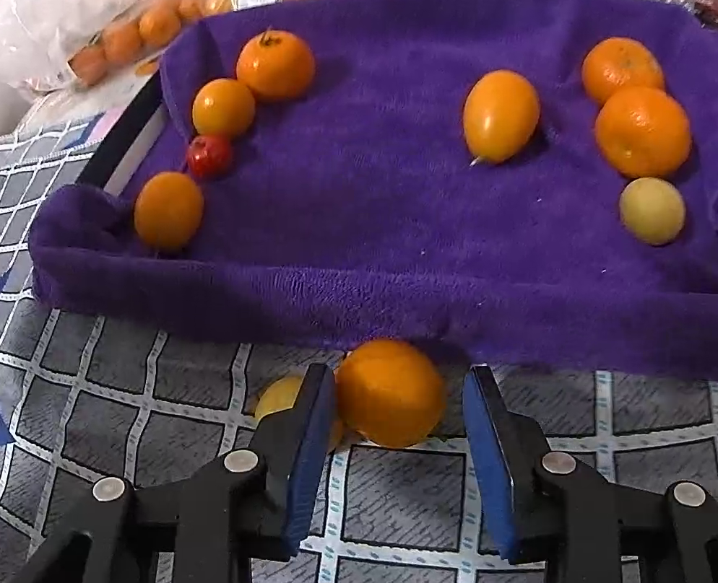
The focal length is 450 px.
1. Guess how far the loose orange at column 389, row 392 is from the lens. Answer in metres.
0.119 m
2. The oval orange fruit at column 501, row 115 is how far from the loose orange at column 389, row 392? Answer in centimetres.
11.5 cm
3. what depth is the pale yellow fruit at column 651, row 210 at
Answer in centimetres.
12.8 cm
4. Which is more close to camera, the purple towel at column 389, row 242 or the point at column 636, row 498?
The point at column 636, row 498
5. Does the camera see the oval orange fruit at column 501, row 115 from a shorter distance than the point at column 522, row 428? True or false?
False
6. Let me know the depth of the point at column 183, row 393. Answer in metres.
0.161 m
